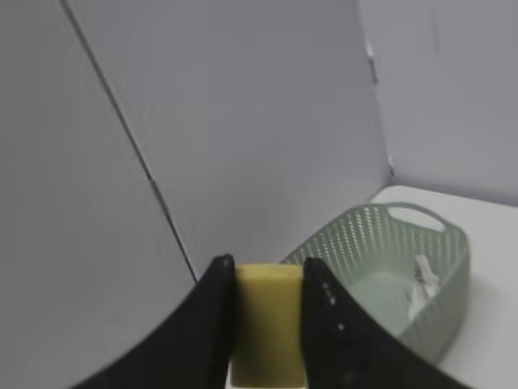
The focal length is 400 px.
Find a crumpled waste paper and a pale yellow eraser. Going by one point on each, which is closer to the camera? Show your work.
Crumpled waste paper: at (430, 281), depth ≈ 44.7 cm
Pale yellow eraser: at (267, 321), depth ≈ 10.6 cm
Depths: 10.6 < 44.7
Answer: pale yellow eraser
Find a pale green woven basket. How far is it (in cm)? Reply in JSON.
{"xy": [388, 275], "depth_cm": 50.5}
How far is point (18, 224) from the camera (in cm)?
34.3
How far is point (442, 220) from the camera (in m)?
0.44
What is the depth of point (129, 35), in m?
0.38
